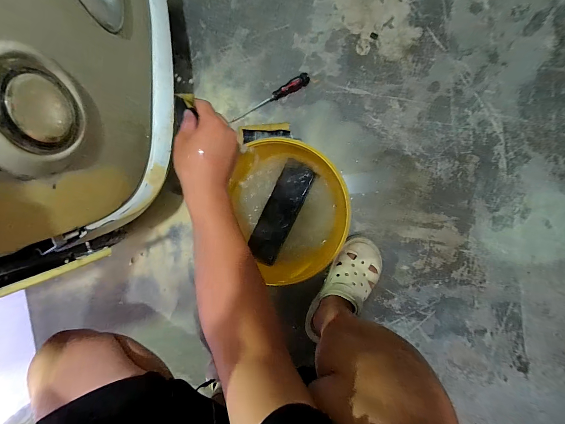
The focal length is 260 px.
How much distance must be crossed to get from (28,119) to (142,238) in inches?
21.06

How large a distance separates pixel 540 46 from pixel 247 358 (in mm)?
910

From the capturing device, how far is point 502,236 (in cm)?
65.1

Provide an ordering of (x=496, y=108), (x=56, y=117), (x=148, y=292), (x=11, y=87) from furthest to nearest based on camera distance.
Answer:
(x=148, y=292), (x=496, y=108), (x=56, y=117), (x=11, y=87)

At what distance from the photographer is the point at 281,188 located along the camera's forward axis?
544mm

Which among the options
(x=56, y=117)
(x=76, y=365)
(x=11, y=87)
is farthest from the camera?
(x=76, y=365)

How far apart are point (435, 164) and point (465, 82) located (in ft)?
0.67

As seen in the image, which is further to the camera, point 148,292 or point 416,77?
point 148,292

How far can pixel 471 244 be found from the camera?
2.164 feet

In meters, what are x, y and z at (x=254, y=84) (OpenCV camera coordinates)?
(-0.074, -0.337, 0.692)

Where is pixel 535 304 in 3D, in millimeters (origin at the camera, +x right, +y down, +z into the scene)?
(571, 209, 587)

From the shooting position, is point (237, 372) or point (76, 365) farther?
point (76, 365)

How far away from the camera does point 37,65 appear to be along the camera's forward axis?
0.835 feet

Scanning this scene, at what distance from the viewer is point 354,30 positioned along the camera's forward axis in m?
0.65

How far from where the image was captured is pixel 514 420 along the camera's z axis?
0.66 meters

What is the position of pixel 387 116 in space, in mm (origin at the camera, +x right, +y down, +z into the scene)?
(267, -242, 661)

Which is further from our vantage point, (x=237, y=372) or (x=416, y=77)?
(x=416, y=77)

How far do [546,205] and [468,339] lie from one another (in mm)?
374

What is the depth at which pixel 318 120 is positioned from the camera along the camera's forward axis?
689mm

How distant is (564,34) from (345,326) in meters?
0.81

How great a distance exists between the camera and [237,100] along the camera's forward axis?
2.317 ft

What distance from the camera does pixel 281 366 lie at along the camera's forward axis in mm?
314

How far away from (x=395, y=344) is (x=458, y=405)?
0.58 meters
